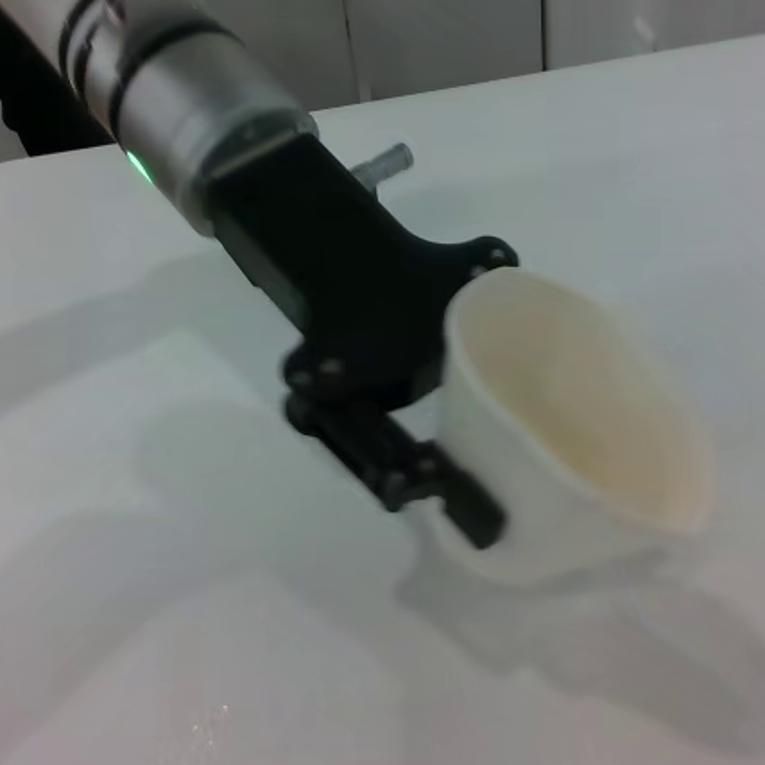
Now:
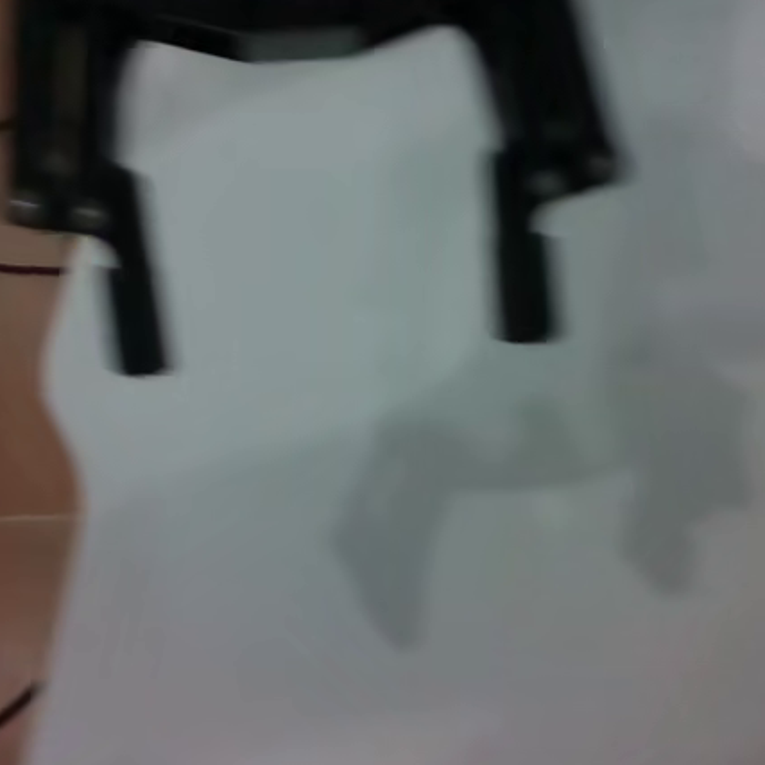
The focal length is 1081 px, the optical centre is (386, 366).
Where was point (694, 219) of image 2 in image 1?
[313, 449]
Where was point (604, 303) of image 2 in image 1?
[254, 509]
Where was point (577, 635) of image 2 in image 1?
[234, 723]
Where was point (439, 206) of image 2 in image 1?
[138, 460]
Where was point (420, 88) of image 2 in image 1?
[124, 383]
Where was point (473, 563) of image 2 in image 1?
[162, 691]
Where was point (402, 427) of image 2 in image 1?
[110, 610]
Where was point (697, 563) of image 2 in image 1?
[314, 664]
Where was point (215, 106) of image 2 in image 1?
out of view
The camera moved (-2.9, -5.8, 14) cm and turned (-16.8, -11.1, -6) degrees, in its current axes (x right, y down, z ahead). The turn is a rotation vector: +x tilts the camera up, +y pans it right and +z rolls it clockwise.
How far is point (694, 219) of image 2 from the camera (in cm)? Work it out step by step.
In image 1: (313, 449)
Lens distortion: small
With the camera's turn undone = (313, 449) rotated by (16.8, 11.1, 6) degrees = (534, 130)
Shift in x = 534 - 694 = -160 px
Pixels from centre = 534 - 386 = 148 px
Depth = (focal length * move right - pixels from centre * move ahead) / shift = (1081 * (-2.9) - 148 * 14) / (-160) = (-3134.9 - 2072) / (-160) = -5206.9 / (-160) = 32.5 cm
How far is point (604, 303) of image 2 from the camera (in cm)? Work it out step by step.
In image 1: (254, 509)
Lens distortion: small
With the camera's turn undone = (254, 509) rotated by (16.8, 11.1, 6) degrees = (468, 186)
Shift in x = 468 - 604 = -136 px
Pixels from centre = 468 - 386 = 82 px
Depth = (focal length * move right - pixels from centre * move ahead) / shift = (1081 * (-2.9) - 82 * 14) / (-136) = (-3134.9 - 1148) / (-136) = -4282.9 / (-136) = 31.5 cm
